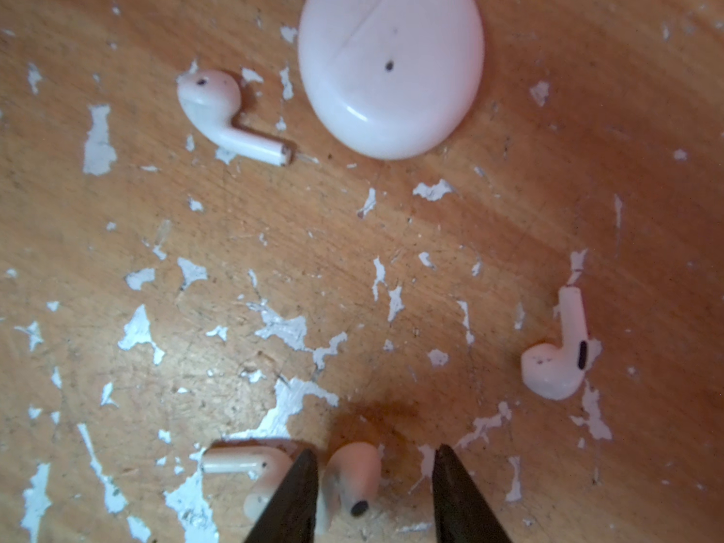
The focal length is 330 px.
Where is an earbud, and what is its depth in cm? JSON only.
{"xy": [554, 367], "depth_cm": 9.6}
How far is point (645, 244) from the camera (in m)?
0.107
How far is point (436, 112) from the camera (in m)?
0.084
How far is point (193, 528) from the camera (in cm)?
10.5
